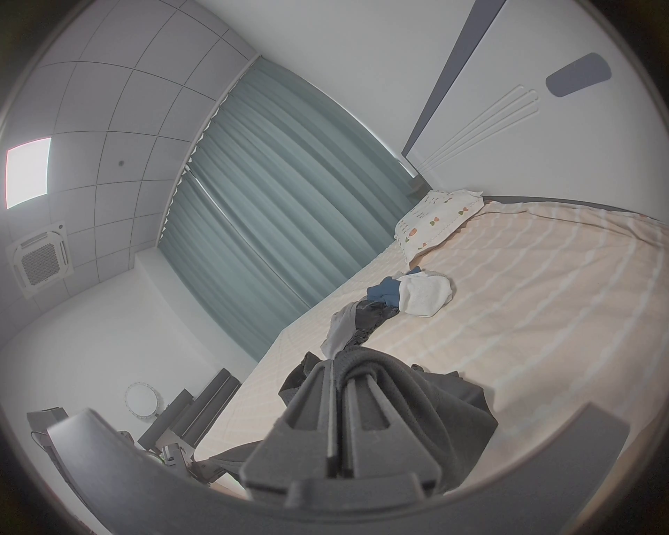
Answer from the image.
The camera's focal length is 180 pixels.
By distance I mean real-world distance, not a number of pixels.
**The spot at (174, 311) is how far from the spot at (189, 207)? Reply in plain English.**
The distance from the spot at (189, 207) to the spot at (174, 311) is 158 centimeters.

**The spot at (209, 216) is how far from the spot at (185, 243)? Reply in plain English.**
The distance from the spot at (185, 243) to the spot at (209, 216) is 76 centimeters.

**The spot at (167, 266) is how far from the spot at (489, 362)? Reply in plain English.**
The distance from the spot at (489, 362) to the spot at (167, 266) is 384 centimeters.

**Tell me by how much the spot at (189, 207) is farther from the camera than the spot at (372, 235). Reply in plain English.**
The spot at (189, 207) is more remote from the camera than the spot at (372, 235) by 33 centimeters.

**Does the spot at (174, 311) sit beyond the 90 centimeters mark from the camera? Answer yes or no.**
yes

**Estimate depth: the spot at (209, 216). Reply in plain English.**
From the viewpoint of this photo, the spot at (209, 216) is 198 centimeters away.

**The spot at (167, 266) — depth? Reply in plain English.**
The camera is separated from the spot at (167, 266) by 244 centimeters.

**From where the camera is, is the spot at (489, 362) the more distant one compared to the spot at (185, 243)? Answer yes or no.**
no

